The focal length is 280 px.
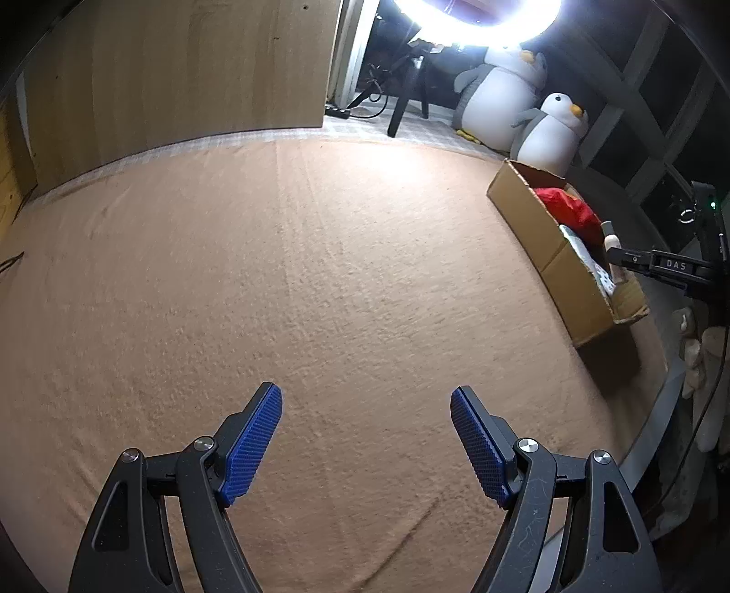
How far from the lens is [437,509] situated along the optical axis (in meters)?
0.151

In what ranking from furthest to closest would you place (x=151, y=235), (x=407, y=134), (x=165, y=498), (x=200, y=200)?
(x=407, y=134) > (x=200, y=200) > (x=151, y=235) > (x=165, y=498)

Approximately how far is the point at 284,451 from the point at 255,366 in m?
0.060

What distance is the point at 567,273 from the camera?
0.823 feet

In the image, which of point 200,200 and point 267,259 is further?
point 200,200

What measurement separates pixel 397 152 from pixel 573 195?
12.18 inches

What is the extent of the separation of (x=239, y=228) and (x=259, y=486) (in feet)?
0.701

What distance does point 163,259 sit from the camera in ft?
0.656

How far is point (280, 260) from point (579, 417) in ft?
1.058

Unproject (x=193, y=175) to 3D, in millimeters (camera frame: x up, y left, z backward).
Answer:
(163, 208, -262)

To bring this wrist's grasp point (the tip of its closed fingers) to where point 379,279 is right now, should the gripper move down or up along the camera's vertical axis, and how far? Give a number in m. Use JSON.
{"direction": "up", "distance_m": 0.061}

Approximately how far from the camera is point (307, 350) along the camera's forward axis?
7.56 inches

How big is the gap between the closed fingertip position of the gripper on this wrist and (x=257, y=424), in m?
0.057

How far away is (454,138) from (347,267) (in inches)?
17.03

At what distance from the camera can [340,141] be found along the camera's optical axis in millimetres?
352

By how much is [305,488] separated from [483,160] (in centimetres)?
54.7

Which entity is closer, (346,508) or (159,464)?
(159,464)

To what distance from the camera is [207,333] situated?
18.0 cm

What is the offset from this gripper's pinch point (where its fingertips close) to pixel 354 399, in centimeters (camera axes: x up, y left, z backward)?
(-2.4, 0.8, -5.1)

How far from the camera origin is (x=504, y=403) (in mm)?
201

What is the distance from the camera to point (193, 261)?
206mm

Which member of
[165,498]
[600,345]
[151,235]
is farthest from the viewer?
[600,345]

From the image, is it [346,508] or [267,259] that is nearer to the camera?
[346,508]

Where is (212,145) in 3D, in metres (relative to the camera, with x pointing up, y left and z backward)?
(0.237, 0.221, -0.306)

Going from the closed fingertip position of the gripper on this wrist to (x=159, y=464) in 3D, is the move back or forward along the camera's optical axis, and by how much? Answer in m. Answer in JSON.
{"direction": "back", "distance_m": 0.071}

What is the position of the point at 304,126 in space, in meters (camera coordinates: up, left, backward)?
(0.288, 0.098, -0.362)

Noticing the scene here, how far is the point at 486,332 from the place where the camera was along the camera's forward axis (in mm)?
234
